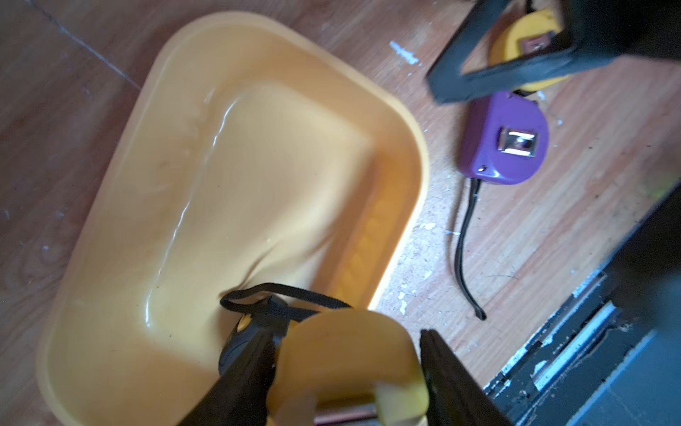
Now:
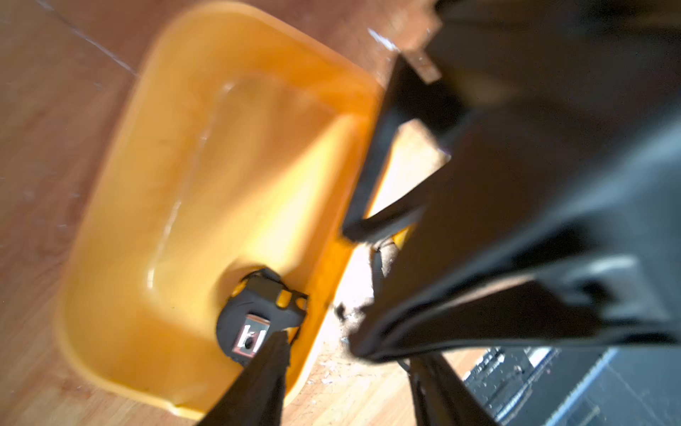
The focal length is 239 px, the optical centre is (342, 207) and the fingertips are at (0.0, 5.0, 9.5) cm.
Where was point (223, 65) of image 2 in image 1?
[232, 77]
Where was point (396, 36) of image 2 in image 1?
[419, 49]
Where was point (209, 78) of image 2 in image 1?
[217, 90]
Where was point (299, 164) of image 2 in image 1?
[309, 185]
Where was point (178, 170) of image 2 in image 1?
[179, 191]
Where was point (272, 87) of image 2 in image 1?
[285, 100]
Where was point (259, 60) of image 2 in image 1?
[271, 72]
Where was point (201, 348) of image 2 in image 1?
[202, 379]
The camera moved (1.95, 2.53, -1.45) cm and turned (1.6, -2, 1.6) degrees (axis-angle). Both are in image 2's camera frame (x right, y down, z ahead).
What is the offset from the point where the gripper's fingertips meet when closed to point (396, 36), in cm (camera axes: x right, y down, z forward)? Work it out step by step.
In image 1: (419, 49)
Lens distortion: small
With the camera's turn undone = (419, 49) rotated by (-1.6, 2, -1.6) degrees = (422, 55)
Shift in x = 422 - 396 = 26 px
Pixels from centre = 422 - 342 = 80 px
Depth = (focal length × move right - pixels from centre × move ahead) / shift = (239 × 1.95 - 80 × (-1.45)) / 26 = (466.05 - (-116)) / 26 = 582.05 / 26 = 22.4 cm
Right of the camera ≈ 5.1 cm
Down from the camera ≈ -15.1 cm
From the fingertips = (right, down, depth) - fingertips = (5.1, -15.1, 22.4) - (0.0, 5.0, 9.5) = (5.1, -20.1, 12.9) cm
Between the fingers? no
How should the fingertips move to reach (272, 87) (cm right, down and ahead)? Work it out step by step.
In image 1: (285, 100)
Lens distortion: small
With the camera's turn undone = (285, 100) rotated by (-1.6, 2, -1.6) degrees = (292, 110)
Shift in y = 110 - 87 = 23 px
Pixels from centre = 110 - 207 = -97 px
Depth = (focal length × move down - pixels from centre × move ahead) / shift = (239 × 2.53 - (-97) × (-1.45)) / 23 = (604.67 - 140.65) / 23 = 464.02 / 23 = 20.2 cm
Right of the camera ≈ -5.9 cm
Down from the camera ≈ -9.5 cm
From the fingertips = (right, down, depth) - fingertips = (-5.9, -9.5, 20.2) - (0.0, 5.0, 9.5) = (-5.9, -14.5, 10.7) cm
Between the fingers? no
